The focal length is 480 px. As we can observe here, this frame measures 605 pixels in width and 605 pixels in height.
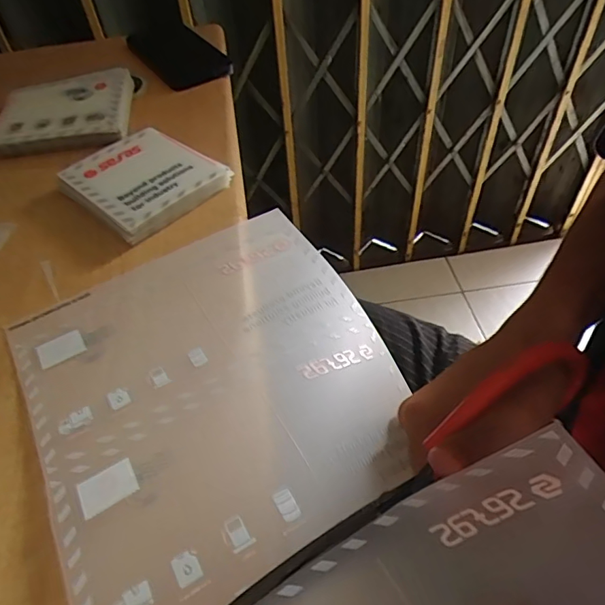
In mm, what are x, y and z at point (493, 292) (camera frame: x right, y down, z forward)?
(511, -27, 1310)

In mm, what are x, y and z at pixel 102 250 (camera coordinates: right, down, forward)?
(-150, -39, 361)

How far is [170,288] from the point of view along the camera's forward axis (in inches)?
13.21

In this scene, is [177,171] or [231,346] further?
[177,171]

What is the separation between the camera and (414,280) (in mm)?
1351

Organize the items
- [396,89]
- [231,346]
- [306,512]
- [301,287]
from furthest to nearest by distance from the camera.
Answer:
[396,89] → [301,287] → [231,346] → [306,512]

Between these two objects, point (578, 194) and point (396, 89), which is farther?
point (578, 194)

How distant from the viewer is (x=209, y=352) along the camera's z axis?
296 mm

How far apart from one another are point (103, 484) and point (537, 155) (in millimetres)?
1275

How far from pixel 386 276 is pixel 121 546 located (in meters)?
1.215

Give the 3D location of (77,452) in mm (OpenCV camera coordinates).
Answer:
(-120, 81, 255)

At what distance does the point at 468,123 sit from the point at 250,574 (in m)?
1.133

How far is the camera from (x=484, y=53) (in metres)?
1.008

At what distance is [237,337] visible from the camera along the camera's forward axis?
30.2cm

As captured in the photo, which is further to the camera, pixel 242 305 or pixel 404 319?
pixel 404 319

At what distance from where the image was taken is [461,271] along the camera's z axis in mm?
1352

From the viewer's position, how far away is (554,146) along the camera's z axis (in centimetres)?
119.8

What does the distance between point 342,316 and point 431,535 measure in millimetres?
150

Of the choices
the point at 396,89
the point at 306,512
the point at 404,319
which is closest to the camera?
the point at 306,512

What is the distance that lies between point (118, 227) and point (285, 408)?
0.654 ft

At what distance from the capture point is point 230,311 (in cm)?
32.1

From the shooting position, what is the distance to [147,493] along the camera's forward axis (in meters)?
0.235

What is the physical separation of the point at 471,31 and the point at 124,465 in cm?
107.0
